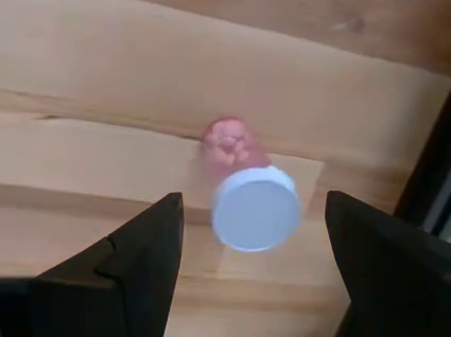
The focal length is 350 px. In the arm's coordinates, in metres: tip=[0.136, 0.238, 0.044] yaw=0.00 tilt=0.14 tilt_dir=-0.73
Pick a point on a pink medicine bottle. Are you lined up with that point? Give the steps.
Pink medicine bottle: pixel (246, 199)
Going straight down, the gripper lands at: (260, 204)
Error right in the picture: about -0.006 m
Error up in the picture: about 0.007 m
Picture right, in the arm's axes = (cos(yaw), sin(yaw)) = (cos(0.00), sin(0.00)) = (1.000, 0.000)
Picture up, in the arm's axes = (-sin(yaw), cos(yaw)) = (0.000, 1.000)
Move = error right * picture right + error up * picture up = -0.006 * (1.000, 0.000) + 0.007 * (0.000, 1.000) = (-0.006, 0.007) m
New position = tip + move = (0.136, 0.238) + (-0.006, 0.007) = (0.130, 0.245) m
Distance to move = sqrt((-0.006)^2 + 0.007^2) = 0.009 m
Lined up (within 0.02 m)? 0.009 < 0.02, so yes
